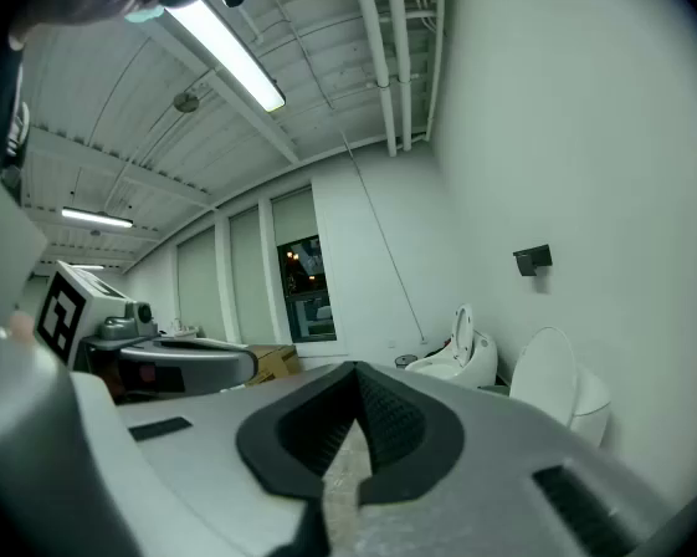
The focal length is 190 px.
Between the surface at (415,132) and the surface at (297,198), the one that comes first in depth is the surface at (415,132).
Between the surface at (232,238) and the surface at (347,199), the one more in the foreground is the surface at (347,199).
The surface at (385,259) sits 2.01 m from the camera.
